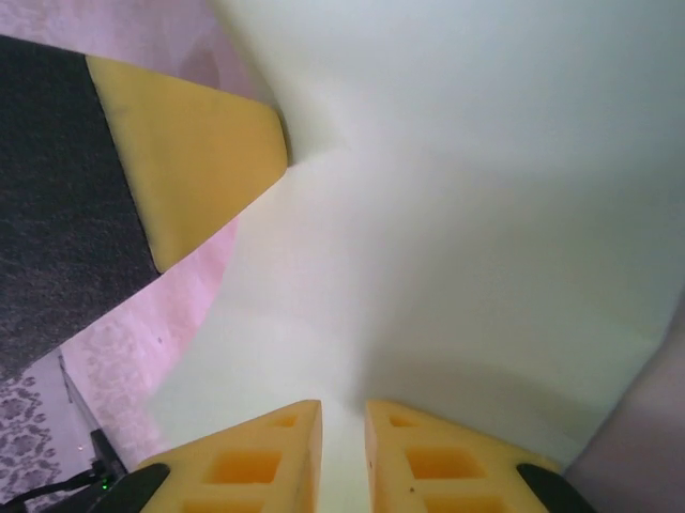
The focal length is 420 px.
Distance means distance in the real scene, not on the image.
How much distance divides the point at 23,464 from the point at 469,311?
2.329ft

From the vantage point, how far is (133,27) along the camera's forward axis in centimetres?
14.8

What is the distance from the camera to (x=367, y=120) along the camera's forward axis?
3.09 inches

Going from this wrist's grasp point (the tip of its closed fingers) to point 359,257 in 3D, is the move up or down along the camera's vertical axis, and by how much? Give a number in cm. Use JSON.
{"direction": "up", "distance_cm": 3.6}

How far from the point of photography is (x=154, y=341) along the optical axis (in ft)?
0.698

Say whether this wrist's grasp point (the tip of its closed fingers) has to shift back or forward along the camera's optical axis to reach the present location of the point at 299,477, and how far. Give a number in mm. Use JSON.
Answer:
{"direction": "back", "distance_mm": 33}

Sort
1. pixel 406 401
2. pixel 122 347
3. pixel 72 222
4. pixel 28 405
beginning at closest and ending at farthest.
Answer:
pixel 72 222, pixel 406 401, pixel 122 347, pixel 28 405

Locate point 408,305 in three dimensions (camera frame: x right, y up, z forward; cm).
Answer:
(1.3, -0.8, 8.1)

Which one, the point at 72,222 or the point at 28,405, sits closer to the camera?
the point at 72,222

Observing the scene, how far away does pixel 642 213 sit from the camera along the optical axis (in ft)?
0.164

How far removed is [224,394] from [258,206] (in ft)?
0.273

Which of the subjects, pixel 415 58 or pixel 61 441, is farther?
pixel 61 441

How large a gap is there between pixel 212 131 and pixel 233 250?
0.198ft

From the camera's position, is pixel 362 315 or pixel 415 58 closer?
pixel 415 58

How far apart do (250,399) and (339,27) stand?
0.115 metres

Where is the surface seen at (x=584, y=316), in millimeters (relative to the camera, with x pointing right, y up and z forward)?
(33, -8, 57)

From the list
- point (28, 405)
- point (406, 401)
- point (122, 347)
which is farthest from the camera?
point (28, 405)

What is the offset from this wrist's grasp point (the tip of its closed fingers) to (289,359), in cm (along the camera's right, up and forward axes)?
(-1.6, 0.8, 2.5)

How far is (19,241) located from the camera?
53 mm

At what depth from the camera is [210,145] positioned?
0.072 meters

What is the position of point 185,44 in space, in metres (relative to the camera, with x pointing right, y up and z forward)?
(-0.046, 0.064, 0.123)

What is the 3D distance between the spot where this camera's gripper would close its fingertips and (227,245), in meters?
0.066

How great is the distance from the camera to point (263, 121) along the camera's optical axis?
87 millimetres

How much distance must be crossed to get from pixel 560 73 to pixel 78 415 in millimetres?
679

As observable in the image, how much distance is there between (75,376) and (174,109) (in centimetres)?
53.2

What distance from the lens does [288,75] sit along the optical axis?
92mm

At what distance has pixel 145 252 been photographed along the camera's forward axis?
6.1 cm
